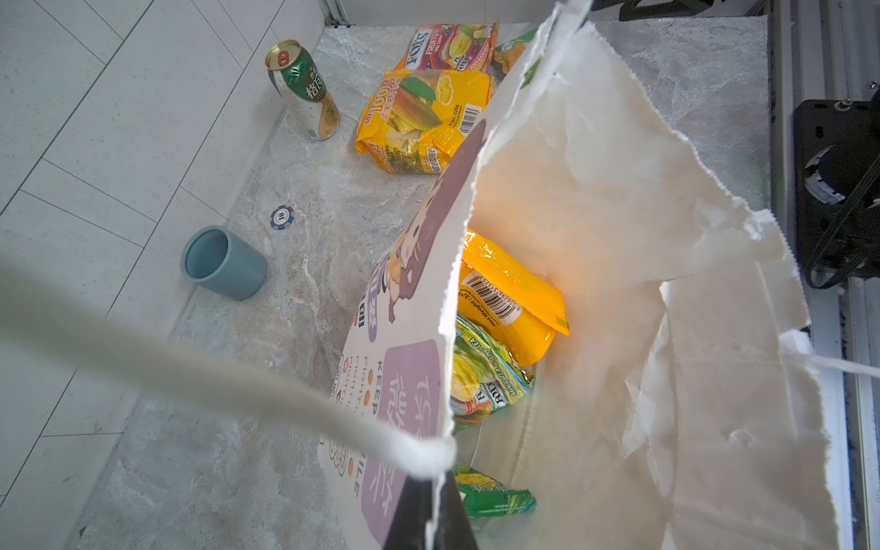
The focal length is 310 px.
### For a two-finger grasp, how wide is the drink can?
(1) 3.5 centimetres (2) 1.9 centimetres (3) 6.4 centimetres (4) 11.7 centimetres
3

### Can you measure the poker chip at (282, 216) to the yellow-orange snack packet at (505, 299)?
(1) 39.8 centimetres (2) 19.1 centimetres
1

### Estimate how far the drink can at (294, 77) lies from the blue cup at (212, 253) in the physical scene.
(1) 14.2 centimetres (2) 7.8 centimetres (3) 26.0 centimetres (4) 4.2 centimetres
3

